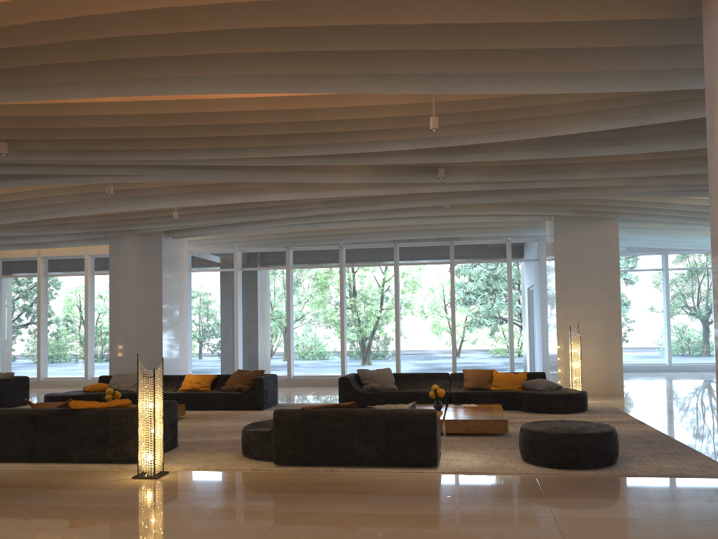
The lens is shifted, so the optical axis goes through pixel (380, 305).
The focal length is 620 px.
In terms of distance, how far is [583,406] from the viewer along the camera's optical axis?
32.3 ft

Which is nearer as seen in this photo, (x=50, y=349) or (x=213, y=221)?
(x=213, y=221)

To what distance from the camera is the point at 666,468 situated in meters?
5.93

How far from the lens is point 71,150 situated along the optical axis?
7.54 meters

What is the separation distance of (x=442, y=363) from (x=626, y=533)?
36.7 ft

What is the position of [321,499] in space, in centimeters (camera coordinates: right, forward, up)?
(-49, 512, -159)

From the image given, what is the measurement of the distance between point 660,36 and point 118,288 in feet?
39.3

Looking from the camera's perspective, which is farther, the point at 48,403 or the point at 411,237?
the point at 411,237

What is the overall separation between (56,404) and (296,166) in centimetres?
424

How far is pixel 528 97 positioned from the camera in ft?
21.9

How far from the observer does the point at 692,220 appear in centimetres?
1305

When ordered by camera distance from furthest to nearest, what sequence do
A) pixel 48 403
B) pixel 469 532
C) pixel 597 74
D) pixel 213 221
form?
pixel 213 221
pixel 48 403
pixel 597 74
pixel 469 532

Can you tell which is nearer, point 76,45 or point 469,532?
point 469,532

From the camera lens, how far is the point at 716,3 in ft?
14.3

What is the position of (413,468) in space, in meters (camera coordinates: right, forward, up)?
(0.32, 6.12, -1.60)

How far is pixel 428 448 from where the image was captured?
20.0ft

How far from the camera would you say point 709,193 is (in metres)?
4.56

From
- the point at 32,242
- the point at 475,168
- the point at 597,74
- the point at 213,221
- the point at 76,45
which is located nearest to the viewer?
the point at 76,45

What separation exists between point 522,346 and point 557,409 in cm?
549

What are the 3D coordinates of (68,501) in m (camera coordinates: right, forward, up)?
(-2.60, 5.19, -1.63)

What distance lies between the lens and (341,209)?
36.4 ft

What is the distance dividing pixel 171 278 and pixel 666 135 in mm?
10540

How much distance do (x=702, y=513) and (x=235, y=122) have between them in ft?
19.5
